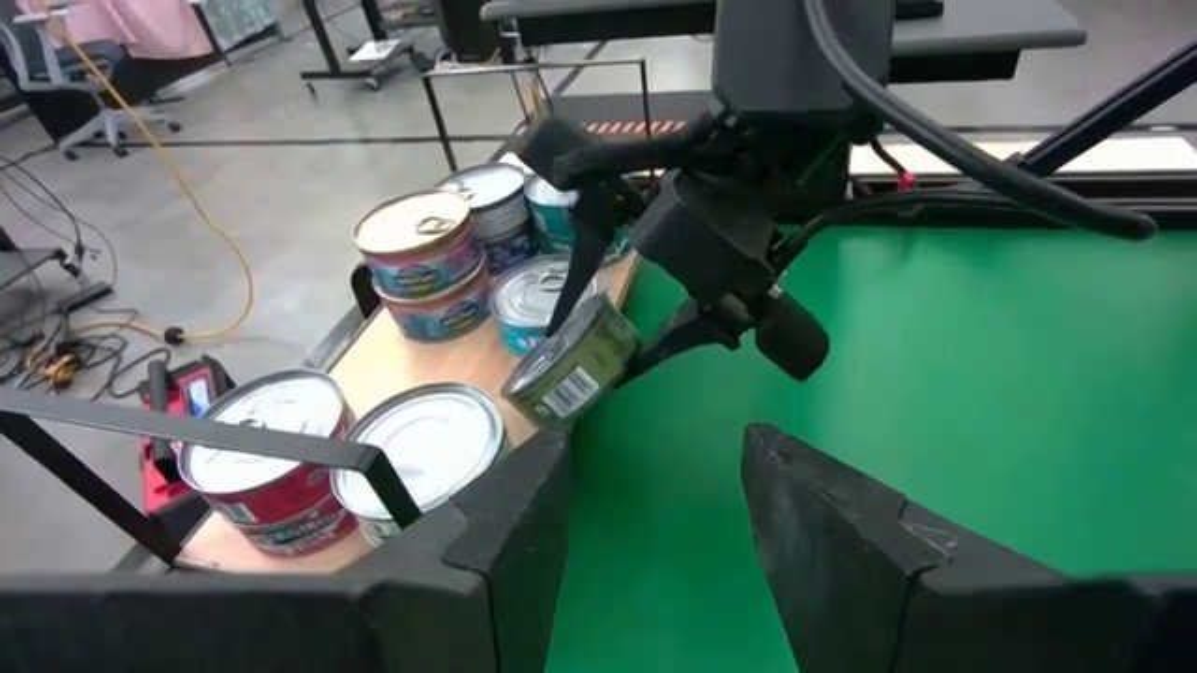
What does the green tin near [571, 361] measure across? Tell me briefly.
It measures about 4.6 centimetres.

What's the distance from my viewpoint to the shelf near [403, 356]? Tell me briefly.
It's about 45.3 centimetres away.

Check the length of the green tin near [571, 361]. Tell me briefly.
About 7.6 centimetres.

